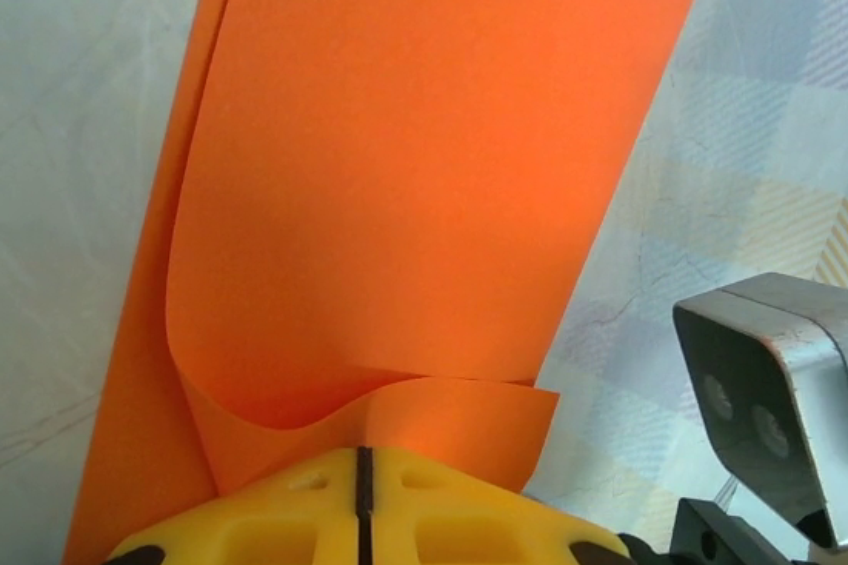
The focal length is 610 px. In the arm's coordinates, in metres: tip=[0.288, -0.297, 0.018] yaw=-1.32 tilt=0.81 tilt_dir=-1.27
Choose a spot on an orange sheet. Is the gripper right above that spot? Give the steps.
Orange sheet: at (430, 71)
Going straight down, the gripper lands at: (351, 472)
Offset right in the image: about 0.014 m
Offset up in the image: about 0.059 m
Image right, in the arm's axes = (cos(yaw), sin(yaw)) = (cos(-1.32), sin(-1.32)) = (0.248, -0.969)
Image up, in the arm's axes = (-sin(yaw), cos(yaw)) = (0.969, 0.248)
Move = offset right * image right + offset up * image up = 0.014 * (0.248, -0.969) + 0.059 * (0.969, 0.248) = (0.061, 0.001) m
Goal = tip + move = (0.288, -0.297) + (0.061, 0.001) = (0.349, -0.296) m
Length of the move = sqrt(0.061^2 + 0.001^2) = 0.061 m
Lined up (within 0.02 m)? 0.061 >= 0.02, so no
